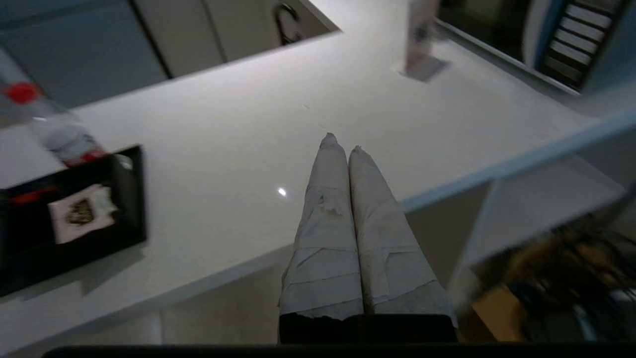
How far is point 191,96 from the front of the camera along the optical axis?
2.548 ft

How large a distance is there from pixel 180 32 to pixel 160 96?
1332mm

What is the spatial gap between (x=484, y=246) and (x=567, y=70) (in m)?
0.466

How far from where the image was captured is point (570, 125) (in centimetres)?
56.4

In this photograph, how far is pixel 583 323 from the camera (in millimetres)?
837

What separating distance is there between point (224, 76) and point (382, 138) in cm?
46.8

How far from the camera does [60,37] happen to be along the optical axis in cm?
161.6

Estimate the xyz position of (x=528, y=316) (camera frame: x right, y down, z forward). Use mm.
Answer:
(620, 401, 937)

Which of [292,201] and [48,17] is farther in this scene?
[48,17]

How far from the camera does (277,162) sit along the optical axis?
58.8 cm

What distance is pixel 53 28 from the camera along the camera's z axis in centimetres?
158.3

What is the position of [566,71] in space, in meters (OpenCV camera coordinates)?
(0.445, -0.197, 0.570)

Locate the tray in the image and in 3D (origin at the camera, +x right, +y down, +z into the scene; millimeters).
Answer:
(126,199), at (-295, 28, 491)

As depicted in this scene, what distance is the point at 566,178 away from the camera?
0.949m

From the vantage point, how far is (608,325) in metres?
0.817

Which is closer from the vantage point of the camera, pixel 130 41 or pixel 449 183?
pixel 449 183

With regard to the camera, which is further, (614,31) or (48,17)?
(48,17)

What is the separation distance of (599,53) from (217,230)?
676 millimetres
